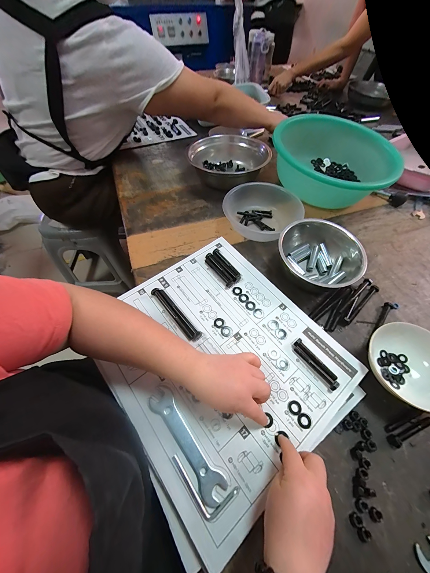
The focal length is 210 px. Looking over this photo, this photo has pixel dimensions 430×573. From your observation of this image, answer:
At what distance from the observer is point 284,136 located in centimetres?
66.5

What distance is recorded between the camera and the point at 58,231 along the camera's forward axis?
0.93 m

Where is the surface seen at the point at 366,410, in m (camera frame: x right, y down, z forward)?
(0.242, 0.198, 0.336)

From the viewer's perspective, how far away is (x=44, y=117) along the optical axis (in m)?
0.60

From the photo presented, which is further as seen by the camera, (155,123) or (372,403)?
(155,123)

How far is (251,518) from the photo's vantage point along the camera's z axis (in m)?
0.25

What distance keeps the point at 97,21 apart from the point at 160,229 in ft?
1.56

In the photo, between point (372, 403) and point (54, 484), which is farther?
point (372, 403)

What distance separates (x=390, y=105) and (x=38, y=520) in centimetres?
177.4

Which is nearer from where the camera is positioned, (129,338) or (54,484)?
(54,484)

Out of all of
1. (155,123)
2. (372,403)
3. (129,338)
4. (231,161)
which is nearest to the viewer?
(129,338)

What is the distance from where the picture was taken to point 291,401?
322 mm

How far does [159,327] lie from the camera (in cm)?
29.2

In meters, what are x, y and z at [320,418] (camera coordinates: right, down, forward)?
(0.155, 0.194, 0.310)

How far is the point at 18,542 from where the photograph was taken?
139 mm

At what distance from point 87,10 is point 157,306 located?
649 mm

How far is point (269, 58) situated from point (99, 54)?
112.1cm

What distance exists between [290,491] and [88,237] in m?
1.08

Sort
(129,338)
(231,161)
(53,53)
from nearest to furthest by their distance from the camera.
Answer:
(129,338) → (53,53) → (231,161)

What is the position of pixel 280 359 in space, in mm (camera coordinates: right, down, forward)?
(110, 123, 356)

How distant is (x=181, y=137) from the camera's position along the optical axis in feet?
2.88

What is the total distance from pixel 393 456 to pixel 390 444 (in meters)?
0.01

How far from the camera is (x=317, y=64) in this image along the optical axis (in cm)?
105.1
